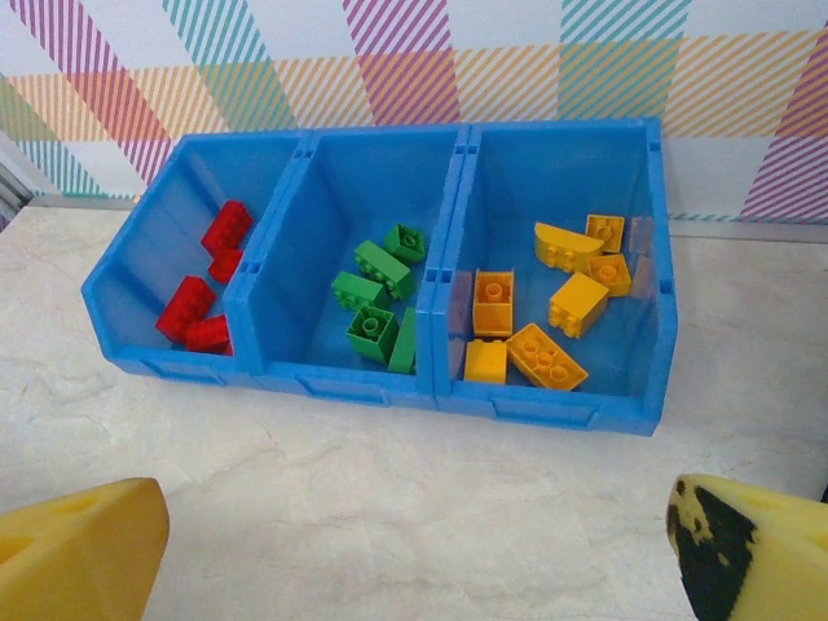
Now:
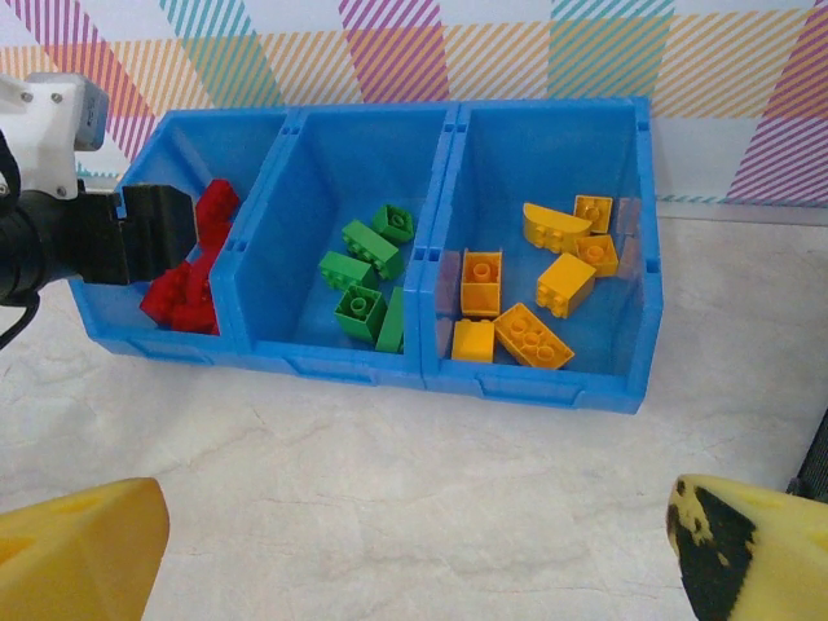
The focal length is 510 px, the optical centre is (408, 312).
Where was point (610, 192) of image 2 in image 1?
[621, 211]
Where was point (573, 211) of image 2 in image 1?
[585, 231]
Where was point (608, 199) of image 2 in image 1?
[620, 219]
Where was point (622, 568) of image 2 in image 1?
[641, 595]
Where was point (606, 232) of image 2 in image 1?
[618, 251]
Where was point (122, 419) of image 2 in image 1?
[135, 439]
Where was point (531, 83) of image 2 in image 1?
[541, 105]
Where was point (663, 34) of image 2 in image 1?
[672, 56]
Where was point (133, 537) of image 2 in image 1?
on the gripper
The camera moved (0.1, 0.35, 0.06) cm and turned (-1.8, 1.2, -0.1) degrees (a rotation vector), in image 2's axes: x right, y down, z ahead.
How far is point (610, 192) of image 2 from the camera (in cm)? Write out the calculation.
Match in image 1: (621, 211)
Lens distortion: small
Without the rotation = (621, 211) rotated by (1.8, -1.2, 0.1) degrees = (610, 196)
Parallax in y = 196 − 192 = 4 px, too small to triangulate
Depth by eye ≈ 46.9 cm
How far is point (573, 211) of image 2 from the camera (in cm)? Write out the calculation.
Match in image 1: (585, 231)
Lens distortion: small
Without the rotation = (585, 231) rotated by (1.8, -1.2, 0.1) degrees = (574, 215)
Parallax in y = 215 − 211 = 4 px, too small to triangulate
Depth by eye ≈ 48.9 cm
